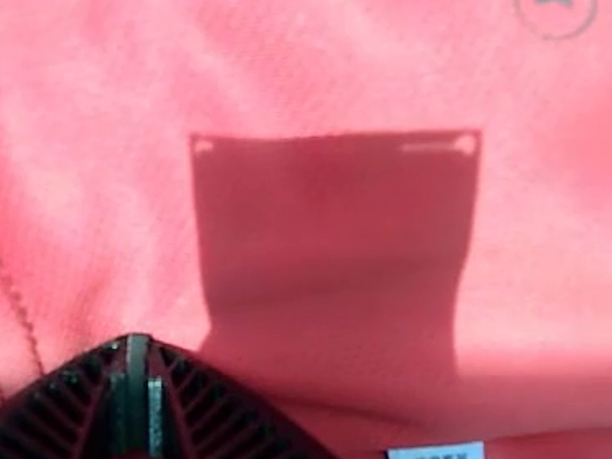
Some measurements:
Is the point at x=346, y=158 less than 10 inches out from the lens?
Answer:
yes
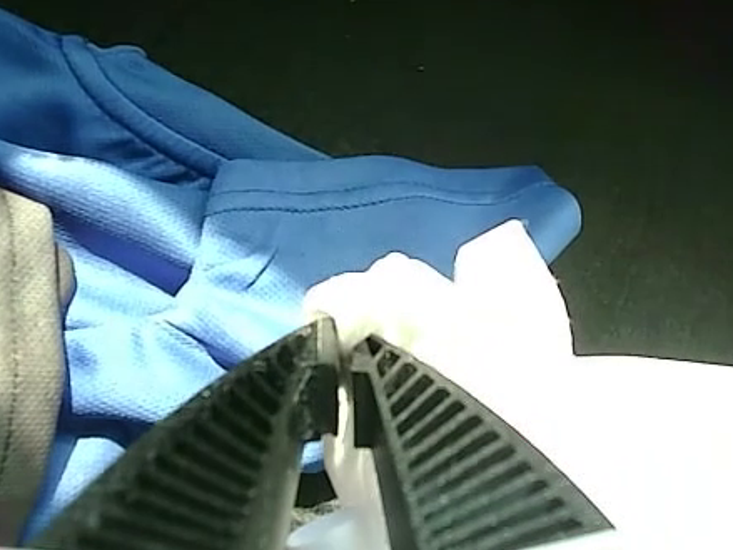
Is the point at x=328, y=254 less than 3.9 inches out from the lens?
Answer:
no
